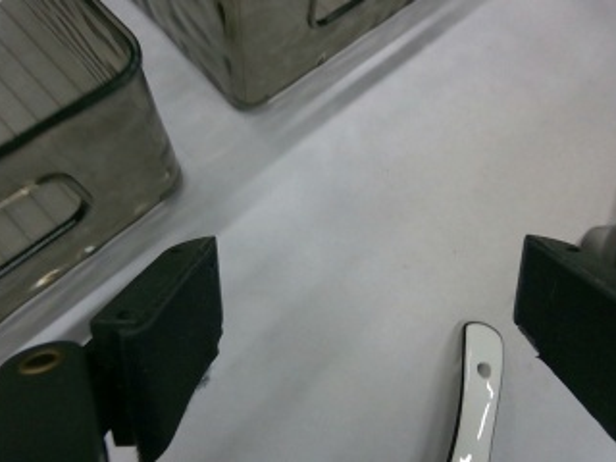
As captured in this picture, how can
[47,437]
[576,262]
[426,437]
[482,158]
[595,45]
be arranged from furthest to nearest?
[595,45], [482,158], [426,437], [576,262], [47,437]

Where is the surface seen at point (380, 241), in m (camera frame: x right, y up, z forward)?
(0.031, -0.005, 0.177)

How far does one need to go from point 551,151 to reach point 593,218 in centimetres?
3.9

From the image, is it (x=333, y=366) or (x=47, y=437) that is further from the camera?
(x=333, y=366)

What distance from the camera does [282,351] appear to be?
0.160 meters

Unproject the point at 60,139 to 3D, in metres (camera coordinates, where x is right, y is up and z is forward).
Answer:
(-0.059, 0.022, 0.102)

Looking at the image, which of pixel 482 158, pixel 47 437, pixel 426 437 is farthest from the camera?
pixel 482 158

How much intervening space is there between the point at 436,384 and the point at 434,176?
0.090 m

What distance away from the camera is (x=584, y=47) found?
0.223 metres

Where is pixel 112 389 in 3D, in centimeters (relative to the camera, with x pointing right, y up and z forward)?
(-3.0, -2.5, 6.7)

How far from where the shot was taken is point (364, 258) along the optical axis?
174mm

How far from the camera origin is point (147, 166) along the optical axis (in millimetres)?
143

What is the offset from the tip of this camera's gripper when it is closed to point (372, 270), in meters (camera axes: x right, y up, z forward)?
(0.009, -0.010, 0.061)

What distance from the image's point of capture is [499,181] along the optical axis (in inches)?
7.54

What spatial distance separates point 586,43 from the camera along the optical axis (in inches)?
8.81

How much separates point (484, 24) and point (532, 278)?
0.615 ft

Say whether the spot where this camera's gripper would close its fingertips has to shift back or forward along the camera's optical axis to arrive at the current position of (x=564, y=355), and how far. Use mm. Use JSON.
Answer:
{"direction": "back", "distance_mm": 33}

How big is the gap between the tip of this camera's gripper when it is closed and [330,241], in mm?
64

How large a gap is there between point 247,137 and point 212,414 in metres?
0.113

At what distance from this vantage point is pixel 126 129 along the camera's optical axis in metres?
0.119

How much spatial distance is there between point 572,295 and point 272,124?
0.144 metres

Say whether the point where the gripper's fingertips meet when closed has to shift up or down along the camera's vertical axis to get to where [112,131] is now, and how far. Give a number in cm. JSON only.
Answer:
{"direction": "up", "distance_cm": 3.3}

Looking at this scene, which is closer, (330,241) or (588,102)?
(330,241)

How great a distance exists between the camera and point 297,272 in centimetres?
17.0

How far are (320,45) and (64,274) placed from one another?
0.138 meters

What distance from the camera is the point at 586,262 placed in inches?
3.04

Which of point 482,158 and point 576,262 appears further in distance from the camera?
point 482,158
